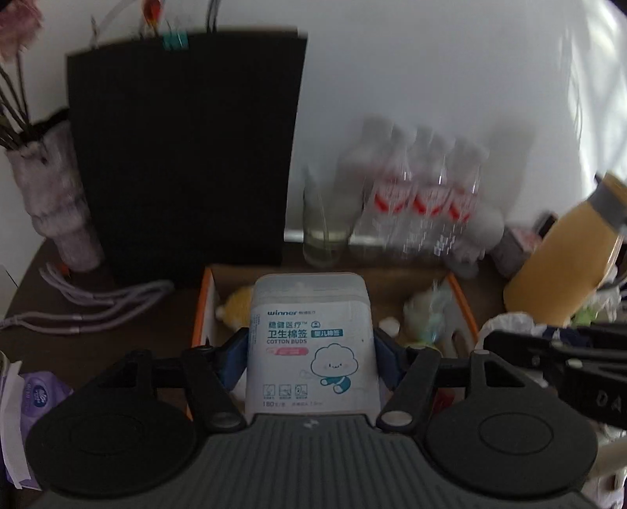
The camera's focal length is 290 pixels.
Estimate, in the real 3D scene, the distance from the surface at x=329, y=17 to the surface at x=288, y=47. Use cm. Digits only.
12.4
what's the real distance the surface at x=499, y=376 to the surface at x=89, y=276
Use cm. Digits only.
50.4
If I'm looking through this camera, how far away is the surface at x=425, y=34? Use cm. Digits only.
26.2
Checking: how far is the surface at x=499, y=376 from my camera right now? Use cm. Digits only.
7.2
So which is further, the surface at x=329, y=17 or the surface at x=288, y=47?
surface at x=329, y=17
